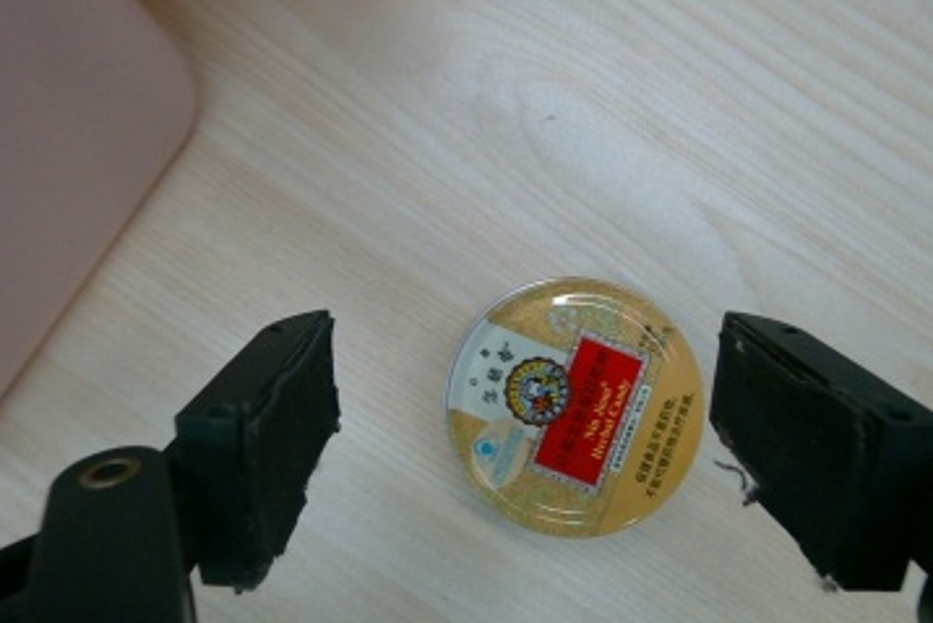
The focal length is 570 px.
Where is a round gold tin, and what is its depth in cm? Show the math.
Location: (577, 402)
Edge pixels: (574, 280), (574, 535)
Size in pixels = 535 − 280 = 255 px
Actual size ≈ 6.8 cm
Distance from the camera = focal length × actual size ÷ size in pixels = 570 × 6.8 ÷ 255 = 15.2 cm
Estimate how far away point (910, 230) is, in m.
0.182
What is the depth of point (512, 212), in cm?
17.7
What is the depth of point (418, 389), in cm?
17.4
